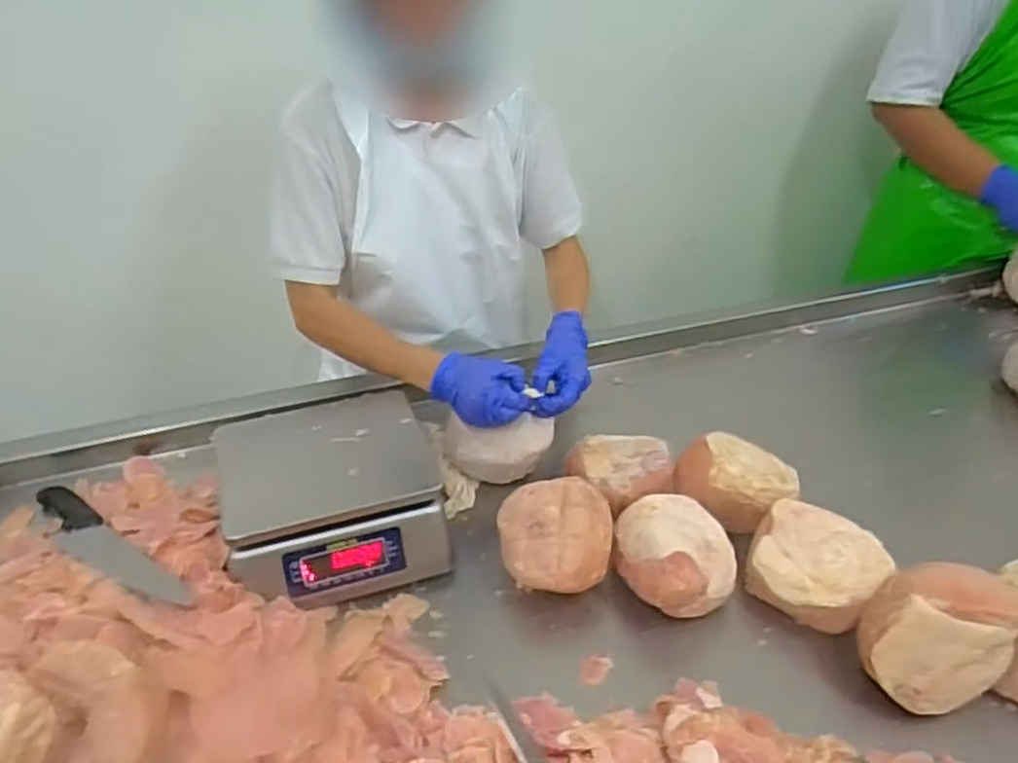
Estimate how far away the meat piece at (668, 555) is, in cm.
80.9
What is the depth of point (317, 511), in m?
0.804
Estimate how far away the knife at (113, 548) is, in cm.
81.4
